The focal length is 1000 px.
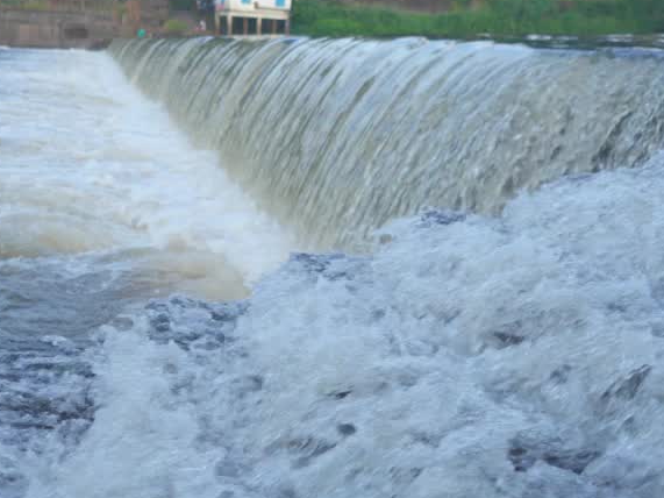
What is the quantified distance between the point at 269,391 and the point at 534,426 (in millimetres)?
1030

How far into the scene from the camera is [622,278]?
12.2 feet

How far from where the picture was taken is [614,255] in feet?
12.9

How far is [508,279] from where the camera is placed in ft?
13.1

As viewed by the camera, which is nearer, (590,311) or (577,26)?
(590,311)

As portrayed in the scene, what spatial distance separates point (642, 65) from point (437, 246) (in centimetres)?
177

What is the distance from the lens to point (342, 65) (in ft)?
30.1

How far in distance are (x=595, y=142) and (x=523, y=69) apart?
3.92ft

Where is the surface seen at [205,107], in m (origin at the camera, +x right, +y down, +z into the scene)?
(-1.62, -1.80, 12.81)

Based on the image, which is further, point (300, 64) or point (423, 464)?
point (300, 64)

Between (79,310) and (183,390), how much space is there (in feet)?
4.75

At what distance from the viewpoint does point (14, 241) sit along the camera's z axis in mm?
6236

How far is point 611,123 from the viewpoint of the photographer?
541 cm

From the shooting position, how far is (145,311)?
4834 mm

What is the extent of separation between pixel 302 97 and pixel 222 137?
2.07m

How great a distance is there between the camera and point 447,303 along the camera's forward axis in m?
4.05

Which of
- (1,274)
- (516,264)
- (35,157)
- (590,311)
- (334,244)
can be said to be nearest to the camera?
(590,311)

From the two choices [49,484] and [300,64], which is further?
[300,64]

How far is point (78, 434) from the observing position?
127 inches

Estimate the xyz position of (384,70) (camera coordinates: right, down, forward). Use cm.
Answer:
(43, -148, 839)

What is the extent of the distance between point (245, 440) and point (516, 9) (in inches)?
1761

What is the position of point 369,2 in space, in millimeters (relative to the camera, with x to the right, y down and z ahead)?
(1789, -11866, 48934)

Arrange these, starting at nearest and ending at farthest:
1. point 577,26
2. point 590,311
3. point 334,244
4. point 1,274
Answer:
1. point 590,311
2. point 1,274
3. point 334,244
4. point 577,26
